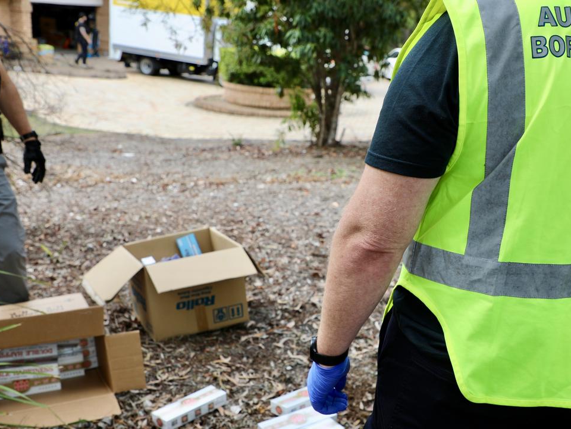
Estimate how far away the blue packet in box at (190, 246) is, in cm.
394.3
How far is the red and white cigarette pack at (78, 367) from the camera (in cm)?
316.0
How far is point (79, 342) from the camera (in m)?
3.156
